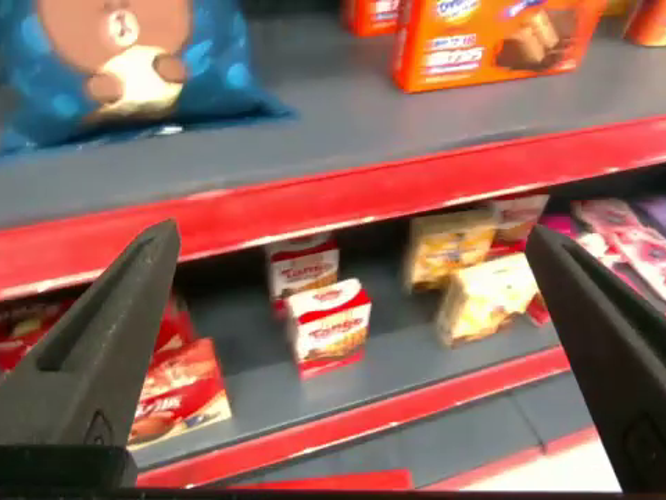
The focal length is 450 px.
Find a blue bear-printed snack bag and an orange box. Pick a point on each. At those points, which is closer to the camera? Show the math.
Blue bear-printed snack bag: at (126, 68), depth ~ 29.2 cm
Orange box: at (472, 42), depth ~ 37.3 cm
Compare the depths: 29.2 < 37.3
Answer: blue bear-printed snack bag
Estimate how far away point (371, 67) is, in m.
0.43
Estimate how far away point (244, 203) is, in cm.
31.7
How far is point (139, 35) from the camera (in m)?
0.29
